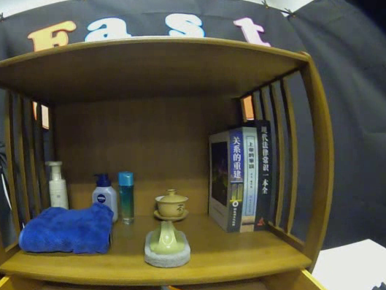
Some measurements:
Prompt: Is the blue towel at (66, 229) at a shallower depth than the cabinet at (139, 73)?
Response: yes

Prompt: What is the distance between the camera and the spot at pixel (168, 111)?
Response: 0.678 metres

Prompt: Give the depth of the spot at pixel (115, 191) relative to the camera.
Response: 0.561 metres

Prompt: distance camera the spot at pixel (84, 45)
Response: 0.314 metres

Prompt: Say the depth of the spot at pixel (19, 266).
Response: 0.251 metres

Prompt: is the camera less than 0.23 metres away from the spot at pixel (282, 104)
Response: no

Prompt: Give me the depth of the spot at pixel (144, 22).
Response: 1.067 metres

